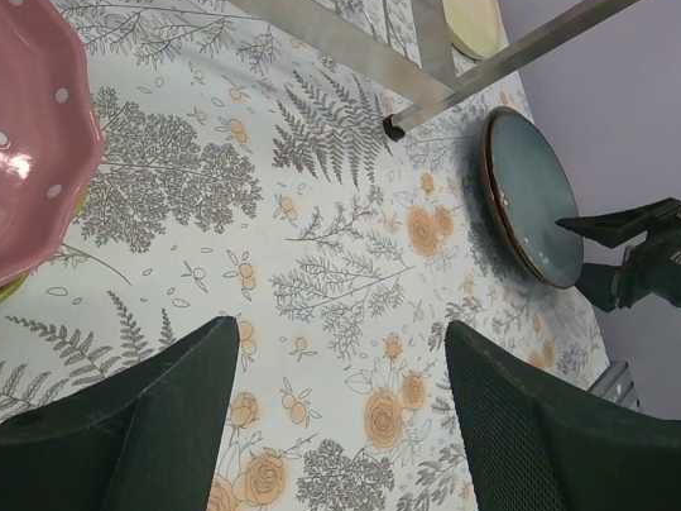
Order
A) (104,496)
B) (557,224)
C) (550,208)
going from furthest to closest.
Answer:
(550,208) > (557,224) > (104,496)

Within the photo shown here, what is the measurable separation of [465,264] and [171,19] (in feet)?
1.065

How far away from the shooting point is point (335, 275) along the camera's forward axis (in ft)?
1.151

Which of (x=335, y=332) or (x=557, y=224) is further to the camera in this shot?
(x=557, y=224)

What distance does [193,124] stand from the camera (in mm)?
299

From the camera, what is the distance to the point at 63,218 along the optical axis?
19.3cm

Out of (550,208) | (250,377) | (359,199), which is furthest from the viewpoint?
(550,208)

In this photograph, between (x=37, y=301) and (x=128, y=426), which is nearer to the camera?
(x=128, y=426)

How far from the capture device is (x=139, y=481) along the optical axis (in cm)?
8.1

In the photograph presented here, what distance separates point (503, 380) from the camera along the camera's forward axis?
9.4cm

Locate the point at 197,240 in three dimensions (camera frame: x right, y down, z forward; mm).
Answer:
(-80, -8, 280)

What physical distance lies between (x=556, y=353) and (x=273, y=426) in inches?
16.44

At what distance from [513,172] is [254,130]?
360 millimetres

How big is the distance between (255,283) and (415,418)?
166mm

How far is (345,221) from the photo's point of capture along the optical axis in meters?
0.374

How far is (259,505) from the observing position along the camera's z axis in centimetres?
26.3

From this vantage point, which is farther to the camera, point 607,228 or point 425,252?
point 607,228

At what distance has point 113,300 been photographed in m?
0.238

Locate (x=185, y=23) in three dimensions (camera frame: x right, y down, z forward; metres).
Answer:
(-0.098, -0.146, 0.315)

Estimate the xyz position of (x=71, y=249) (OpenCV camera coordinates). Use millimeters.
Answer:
(-126, -3, 231)

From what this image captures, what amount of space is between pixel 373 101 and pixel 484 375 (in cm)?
37.3

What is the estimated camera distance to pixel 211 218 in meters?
0.290

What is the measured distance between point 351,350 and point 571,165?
1.791ft
